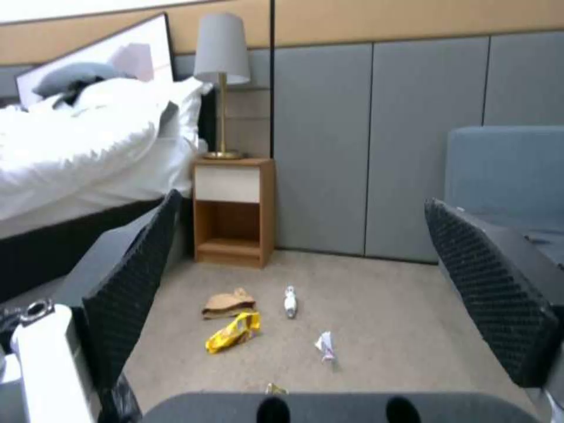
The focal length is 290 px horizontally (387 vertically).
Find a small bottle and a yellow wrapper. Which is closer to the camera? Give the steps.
Small bottle: at (291, 303), depth ~ 110.9 cm
Yellow wrapper: at (244, 328), depth ~ 95.0 cm
Depths: 95.0 < 110.9
Closer: yellow wrapper
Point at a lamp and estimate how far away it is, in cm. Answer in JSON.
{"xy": [222, 56], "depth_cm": 143.0}
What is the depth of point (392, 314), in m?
1.132
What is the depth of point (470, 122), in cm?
146.2
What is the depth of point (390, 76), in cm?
151.0
